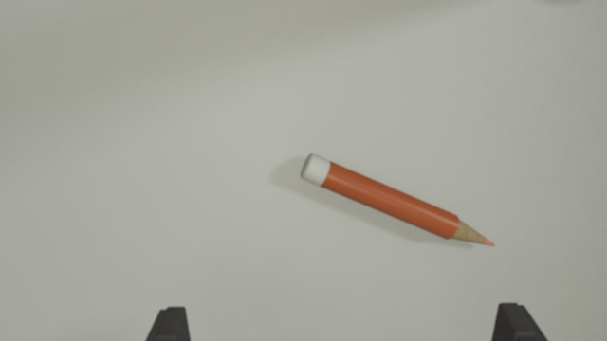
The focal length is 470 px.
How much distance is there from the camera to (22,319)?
0.866 feet

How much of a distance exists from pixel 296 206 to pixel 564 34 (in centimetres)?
18.4

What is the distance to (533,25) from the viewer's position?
0.268 m

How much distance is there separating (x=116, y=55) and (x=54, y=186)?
0.078 m

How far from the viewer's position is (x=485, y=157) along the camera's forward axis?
27.8 centimetres

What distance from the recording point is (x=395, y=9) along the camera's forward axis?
10.19 inches

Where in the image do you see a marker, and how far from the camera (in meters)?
(388, 200), 0.260 meters

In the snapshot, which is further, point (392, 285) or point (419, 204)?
point (392, 285)

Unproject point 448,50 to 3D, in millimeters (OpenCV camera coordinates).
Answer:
(82, -68, 266)

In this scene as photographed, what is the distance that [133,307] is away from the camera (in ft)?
0.885

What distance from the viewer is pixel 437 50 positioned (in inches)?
10.43

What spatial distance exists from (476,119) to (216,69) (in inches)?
5.96

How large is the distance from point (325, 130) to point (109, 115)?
0.117 meters

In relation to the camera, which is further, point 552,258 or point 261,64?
point 552,258

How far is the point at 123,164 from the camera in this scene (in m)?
0.256

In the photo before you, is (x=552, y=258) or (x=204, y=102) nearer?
(x=204, y=102)

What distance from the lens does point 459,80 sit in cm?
26.9

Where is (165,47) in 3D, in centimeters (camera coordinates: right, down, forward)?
(-7.3, -6.5, 24.9)
